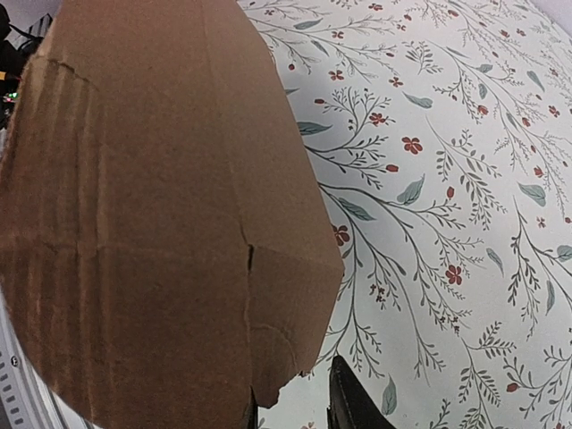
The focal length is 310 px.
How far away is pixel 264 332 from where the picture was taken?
0.075m

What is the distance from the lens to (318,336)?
11.9 centimetres

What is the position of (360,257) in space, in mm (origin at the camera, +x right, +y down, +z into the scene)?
(49, 30, 198)

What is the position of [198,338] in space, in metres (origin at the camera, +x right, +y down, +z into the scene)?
(-0.016, 0.022, 0.050)

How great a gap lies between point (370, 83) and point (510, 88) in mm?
162

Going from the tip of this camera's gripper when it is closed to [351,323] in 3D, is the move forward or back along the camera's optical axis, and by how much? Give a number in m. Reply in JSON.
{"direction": "forward", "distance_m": 0.090}

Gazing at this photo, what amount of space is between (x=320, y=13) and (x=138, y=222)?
33.5 centimetres

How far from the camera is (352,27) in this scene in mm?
278

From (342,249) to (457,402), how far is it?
0.453 ft

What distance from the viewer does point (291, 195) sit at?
0.349 ft

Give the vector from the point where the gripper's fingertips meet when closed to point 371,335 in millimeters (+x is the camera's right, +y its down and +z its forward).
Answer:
(53, 26, 87)

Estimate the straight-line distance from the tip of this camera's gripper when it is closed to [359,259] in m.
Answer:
0.116

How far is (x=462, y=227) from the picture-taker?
19.9cm

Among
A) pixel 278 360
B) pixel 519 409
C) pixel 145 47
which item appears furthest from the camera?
pixel 519 409

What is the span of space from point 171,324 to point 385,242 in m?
0.177

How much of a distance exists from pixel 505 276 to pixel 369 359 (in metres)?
0.119

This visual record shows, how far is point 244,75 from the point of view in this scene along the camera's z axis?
0.113 meters

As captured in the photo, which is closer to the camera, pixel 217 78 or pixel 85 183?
pixel 85 183

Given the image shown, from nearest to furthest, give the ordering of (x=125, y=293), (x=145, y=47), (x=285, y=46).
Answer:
(x=125, y=293)
(x=145, y=47)
(x=285, y=46)

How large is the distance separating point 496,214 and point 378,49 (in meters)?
0.189

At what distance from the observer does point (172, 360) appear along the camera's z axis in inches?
1.75

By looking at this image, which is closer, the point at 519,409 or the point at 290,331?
the point at 290,331

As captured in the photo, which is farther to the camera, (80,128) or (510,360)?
(510,360)

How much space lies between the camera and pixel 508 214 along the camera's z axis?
0.199 m

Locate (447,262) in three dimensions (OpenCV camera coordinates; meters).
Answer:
(0.112, 0.035, 0.192)

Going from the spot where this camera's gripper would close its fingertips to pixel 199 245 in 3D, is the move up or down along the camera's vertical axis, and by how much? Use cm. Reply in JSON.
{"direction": "up", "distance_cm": 4.7}

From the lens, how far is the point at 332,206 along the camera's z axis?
0.694 ft
